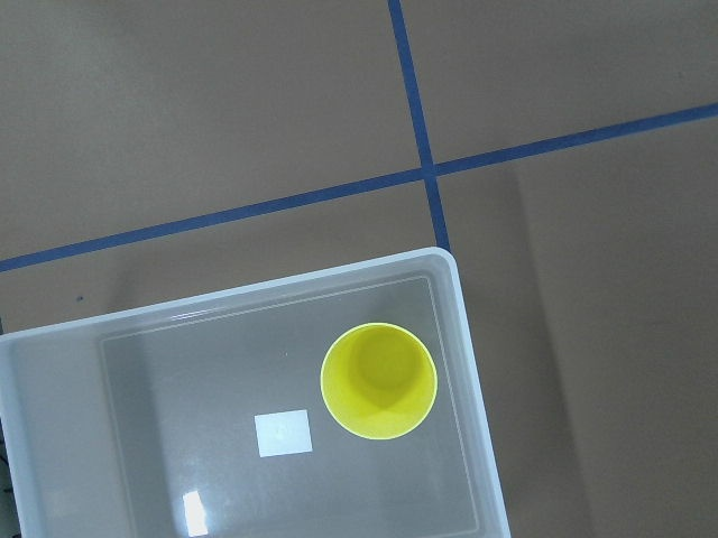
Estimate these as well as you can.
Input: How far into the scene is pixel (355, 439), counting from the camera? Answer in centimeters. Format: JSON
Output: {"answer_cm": 42.4}
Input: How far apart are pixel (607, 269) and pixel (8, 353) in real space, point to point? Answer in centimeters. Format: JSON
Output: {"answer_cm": 44.0}
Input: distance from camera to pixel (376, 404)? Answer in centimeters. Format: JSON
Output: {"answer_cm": 39.6}
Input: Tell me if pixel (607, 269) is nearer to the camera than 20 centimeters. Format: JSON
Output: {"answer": false}
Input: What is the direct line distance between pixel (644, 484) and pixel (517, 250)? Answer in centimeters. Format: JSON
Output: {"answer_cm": 20.4}
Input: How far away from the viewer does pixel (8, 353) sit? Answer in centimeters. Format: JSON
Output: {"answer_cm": 35.6}
